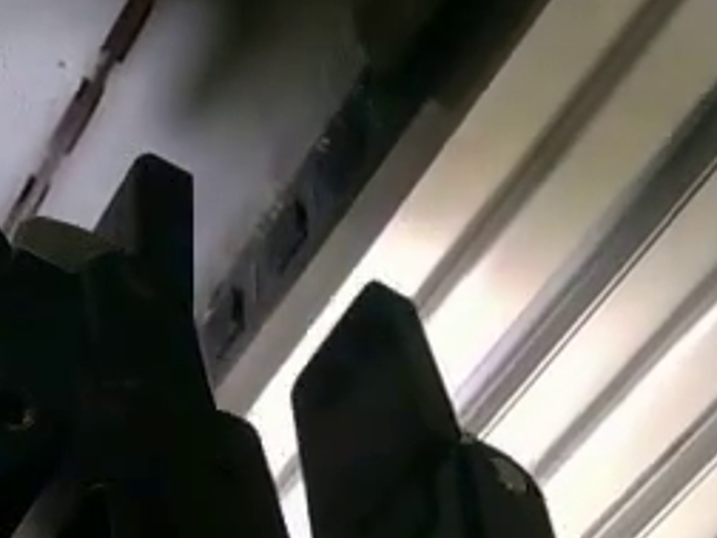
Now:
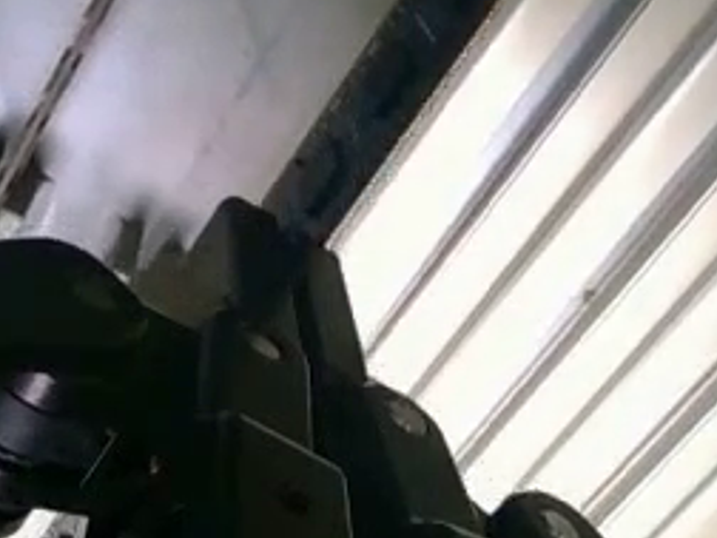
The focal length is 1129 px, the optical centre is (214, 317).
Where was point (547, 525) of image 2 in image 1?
on the gripper
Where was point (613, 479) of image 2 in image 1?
out of view
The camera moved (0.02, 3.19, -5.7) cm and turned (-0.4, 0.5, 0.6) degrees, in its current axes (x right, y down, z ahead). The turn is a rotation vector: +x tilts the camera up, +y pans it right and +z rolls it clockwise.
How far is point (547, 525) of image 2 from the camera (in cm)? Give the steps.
In image 1: it moves with the camera, so can't triangulate
Depth ≈ 11.5 cm
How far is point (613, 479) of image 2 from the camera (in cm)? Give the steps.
In image 1: out of view, so can't triangulate
Depth ≈ 28.8 cm
